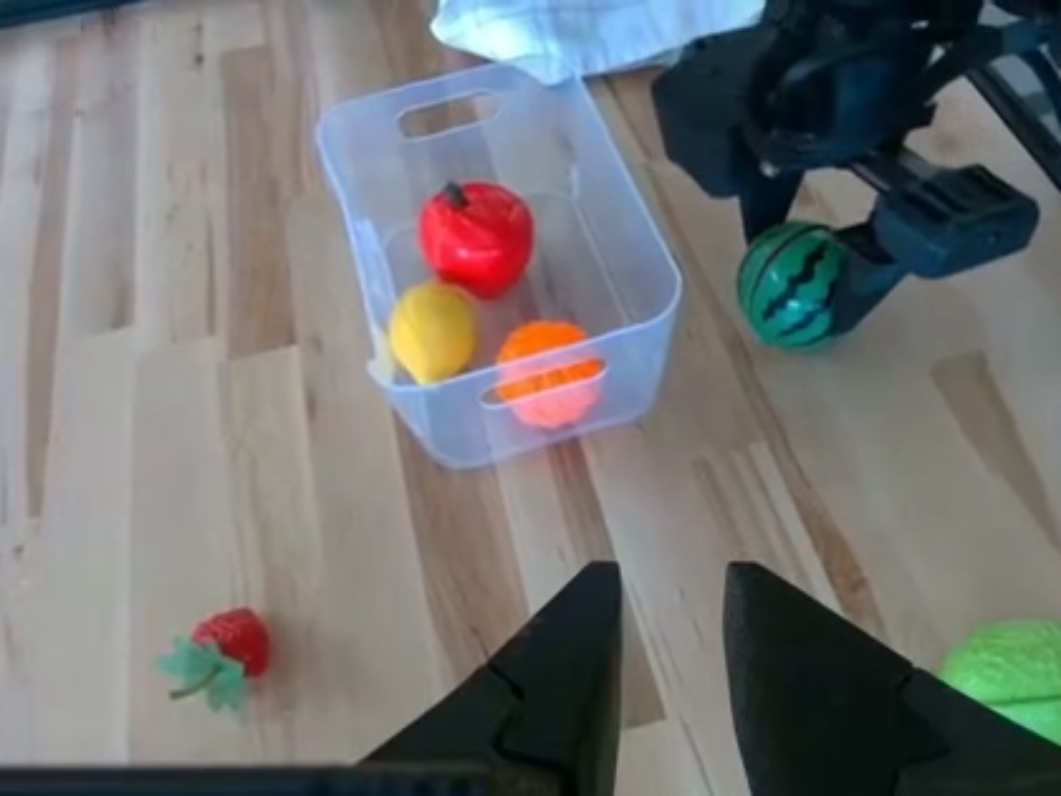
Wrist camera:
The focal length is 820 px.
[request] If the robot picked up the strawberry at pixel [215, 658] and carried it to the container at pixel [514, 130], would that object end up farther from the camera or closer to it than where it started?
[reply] farther
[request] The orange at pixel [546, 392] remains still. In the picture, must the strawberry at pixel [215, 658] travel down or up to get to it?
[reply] up
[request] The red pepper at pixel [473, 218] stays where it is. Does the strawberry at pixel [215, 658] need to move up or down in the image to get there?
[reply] up
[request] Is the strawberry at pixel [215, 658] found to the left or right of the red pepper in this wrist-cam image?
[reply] left
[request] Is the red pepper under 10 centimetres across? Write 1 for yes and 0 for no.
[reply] 1
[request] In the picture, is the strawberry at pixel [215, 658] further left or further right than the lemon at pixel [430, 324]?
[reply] left
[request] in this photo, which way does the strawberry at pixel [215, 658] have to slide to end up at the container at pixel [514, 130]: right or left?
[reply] right
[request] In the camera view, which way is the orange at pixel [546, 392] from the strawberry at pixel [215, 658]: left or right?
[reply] right
